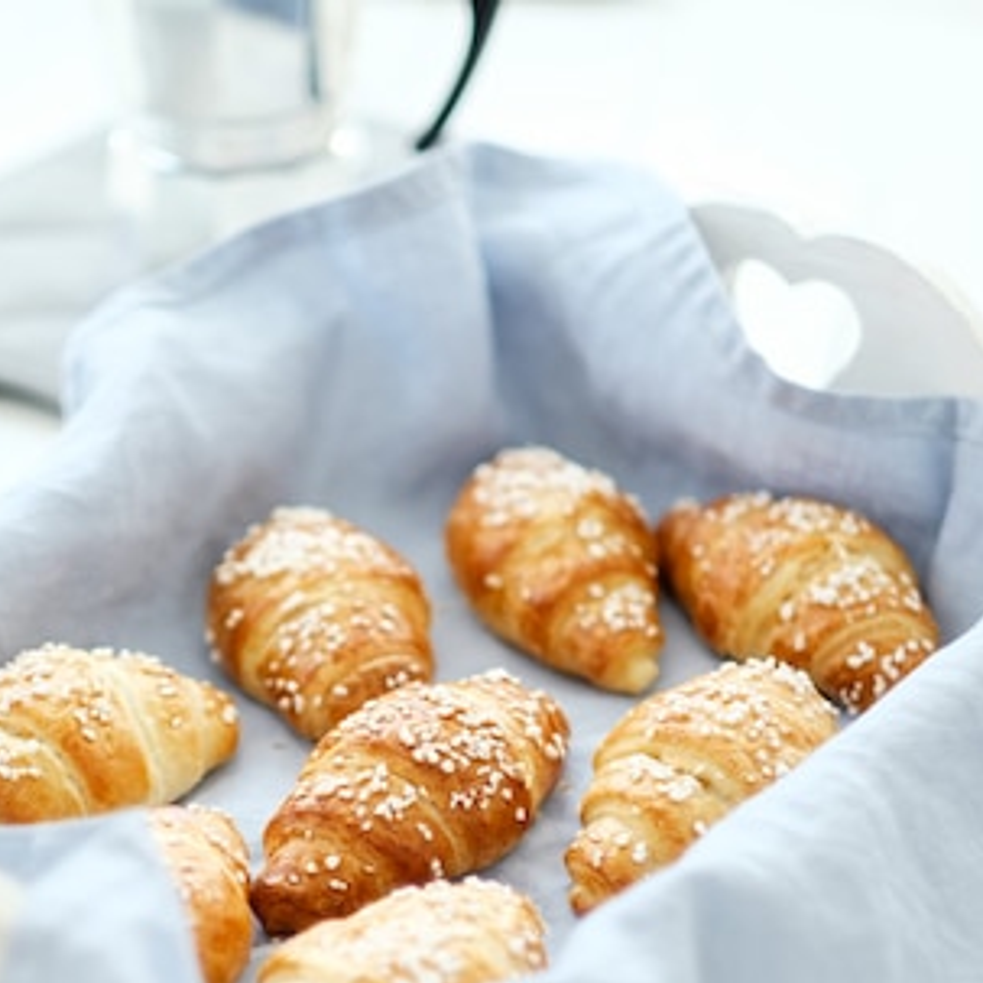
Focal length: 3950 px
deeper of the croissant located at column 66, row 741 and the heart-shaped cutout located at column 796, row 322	the heart-shaped cutout
